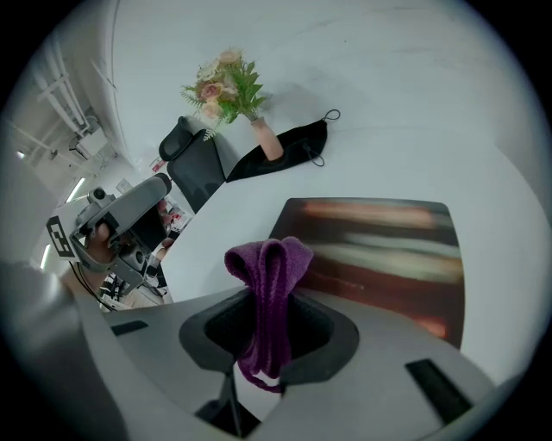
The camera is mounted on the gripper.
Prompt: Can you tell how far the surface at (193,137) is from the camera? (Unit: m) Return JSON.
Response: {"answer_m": 0.568}

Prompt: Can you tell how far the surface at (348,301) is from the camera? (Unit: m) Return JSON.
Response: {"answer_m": 0.098}

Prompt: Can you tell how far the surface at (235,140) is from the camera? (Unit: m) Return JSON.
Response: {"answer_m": 0.563}

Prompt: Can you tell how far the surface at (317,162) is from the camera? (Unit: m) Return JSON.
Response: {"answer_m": 0.272}

